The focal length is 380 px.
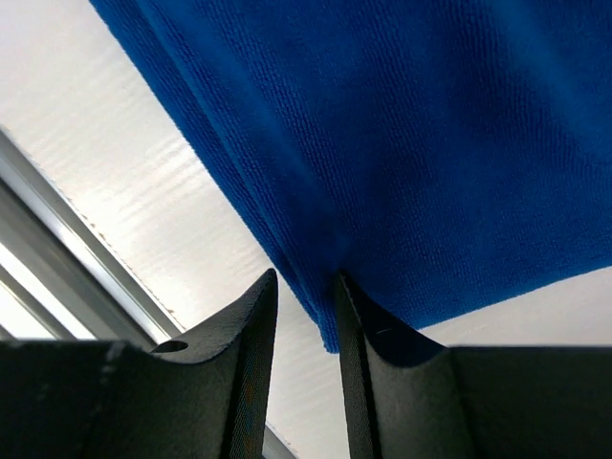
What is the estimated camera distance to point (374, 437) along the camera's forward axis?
0.071m

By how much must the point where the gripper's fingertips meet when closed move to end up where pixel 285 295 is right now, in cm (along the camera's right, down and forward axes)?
(-0.9, 1.3, 1.8)

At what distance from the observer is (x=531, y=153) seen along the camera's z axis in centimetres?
13.2

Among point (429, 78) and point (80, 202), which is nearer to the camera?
point (429, 78)

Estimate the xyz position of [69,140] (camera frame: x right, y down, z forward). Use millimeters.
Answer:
(-94, -35, 149)

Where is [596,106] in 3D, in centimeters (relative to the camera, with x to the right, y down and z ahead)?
(9.6, -4.0, 12.5)

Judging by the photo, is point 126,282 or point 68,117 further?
point 126,282

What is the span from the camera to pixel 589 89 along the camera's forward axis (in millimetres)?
123

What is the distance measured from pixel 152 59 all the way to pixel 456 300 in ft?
0.474

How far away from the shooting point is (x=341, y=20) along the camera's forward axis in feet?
0.390

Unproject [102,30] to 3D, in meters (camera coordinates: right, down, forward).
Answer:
(-0.072, -0.069, 0.132)

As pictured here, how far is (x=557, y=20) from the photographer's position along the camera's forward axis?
0.116 m

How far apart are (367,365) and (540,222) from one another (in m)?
0.112

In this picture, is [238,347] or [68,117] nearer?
[238,347]

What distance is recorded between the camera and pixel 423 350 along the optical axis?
73mm

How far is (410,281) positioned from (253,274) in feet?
0.218

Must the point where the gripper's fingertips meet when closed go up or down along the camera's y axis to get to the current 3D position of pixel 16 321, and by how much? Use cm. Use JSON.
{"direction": "down", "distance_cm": 3.0}

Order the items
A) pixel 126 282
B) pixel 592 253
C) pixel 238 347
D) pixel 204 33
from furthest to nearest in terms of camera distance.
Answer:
pixel 126 282
pixel 592 253
pixel 204 33
pixel 238 347

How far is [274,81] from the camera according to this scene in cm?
12.5

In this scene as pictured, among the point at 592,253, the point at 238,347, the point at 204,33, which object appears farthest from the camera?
the point at 592,253

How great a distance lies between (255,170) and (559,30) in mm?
107

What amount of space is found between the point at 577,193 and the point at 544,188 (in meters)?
0.012

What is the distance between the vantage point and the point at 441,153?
13.4 cm

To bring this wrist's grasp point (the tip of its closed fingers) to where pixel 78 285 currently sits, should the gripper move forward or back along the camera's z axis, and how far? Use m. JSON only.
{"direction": "forward", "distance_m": 0.041}

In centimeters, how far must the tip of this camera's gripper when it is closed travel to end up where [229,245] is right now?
3.6

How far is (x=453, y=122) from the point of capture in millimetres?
130

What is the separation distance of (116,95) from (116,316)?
11.7cm
